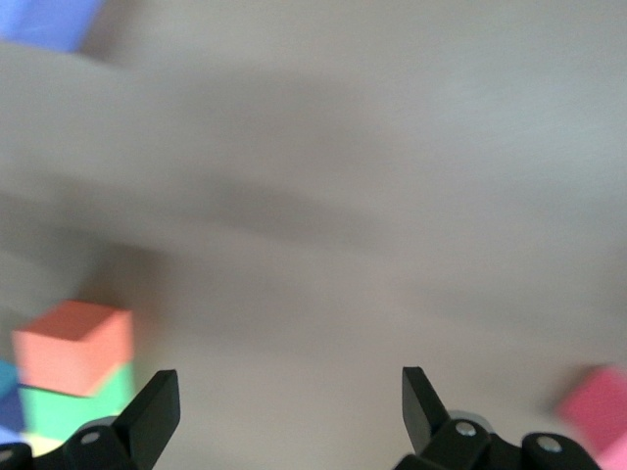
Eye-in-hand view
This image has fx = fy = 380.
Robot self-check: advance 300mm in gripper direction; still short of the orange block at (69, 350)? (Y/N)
N
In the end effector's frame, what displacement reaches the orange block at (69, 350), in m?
The gripper should go 0.199m to the left, 0.056m down and 0.154m forward.
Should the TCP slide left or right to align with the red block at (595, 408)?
Pretty sure it's right.
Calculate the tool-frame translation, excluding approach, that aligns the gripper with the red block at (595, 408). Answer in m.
To line the gripper up with the red block at (595, 408) in its own frame, it should move 0.242m to the right and 0.098m down.
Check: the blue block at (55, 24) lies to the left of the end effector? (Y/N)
Y
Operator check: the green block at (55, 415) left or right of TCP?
Looks like left.
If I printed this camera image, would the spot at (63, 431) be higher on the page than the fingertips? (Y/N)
N.
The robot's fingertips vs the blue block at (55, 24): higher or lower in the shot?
In the shot, the robot's fingertips appear lower than the blue block at (55, 24).
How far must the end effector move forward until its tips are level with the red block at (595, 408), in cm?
Estimated 13.2cm.
